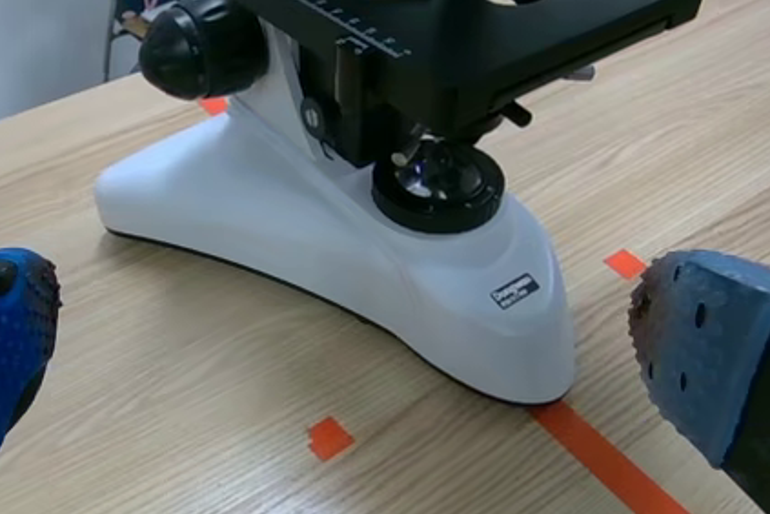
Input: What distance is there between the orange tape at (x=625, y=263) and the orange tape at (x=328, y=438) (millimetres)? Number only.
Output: 216
